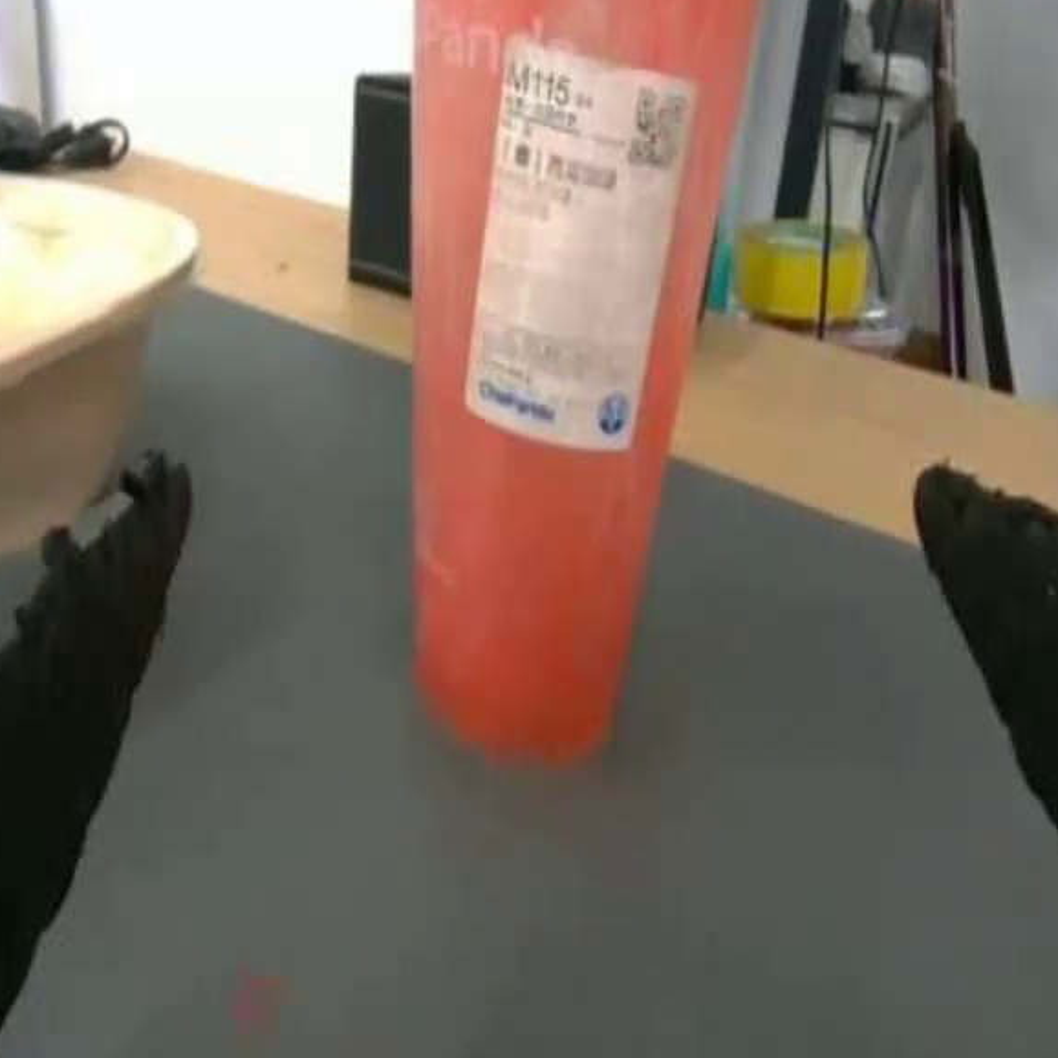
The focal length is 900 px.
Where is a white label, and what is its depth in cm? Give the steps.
Position in the image: (592, 132)
Endpoints: (486, 233), (667, 259)
Apparent size = sqrt((667 - 486)^2 + (259 - 233)^2) = 183 px
True size ≈ 3.7 cm
Distance = focal length * true size / apparent size = 900 * 3.7 / 183 = 18.2 cm
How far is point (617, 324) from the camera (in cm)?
18.2
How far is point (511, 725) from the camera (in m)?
0.222
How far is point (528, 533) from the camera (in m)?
0.201
